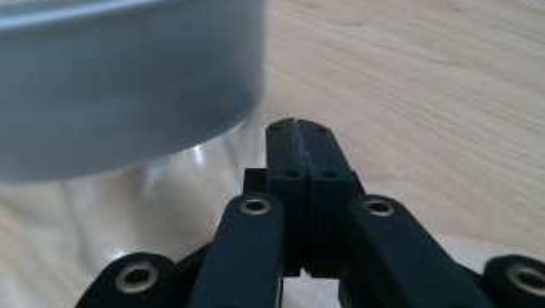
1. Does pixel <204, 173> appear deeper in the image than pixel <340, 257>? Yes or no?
Yes
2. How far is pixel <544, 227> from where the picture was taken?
15.2 centimetres
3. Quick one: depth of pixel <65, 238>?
13.7 centimetres
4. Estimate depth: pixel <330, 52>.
21.4 centimetres
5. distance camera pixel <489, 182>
16.4 centimetres
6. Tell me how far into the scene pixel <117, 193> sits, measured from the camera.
15.0 centimetres
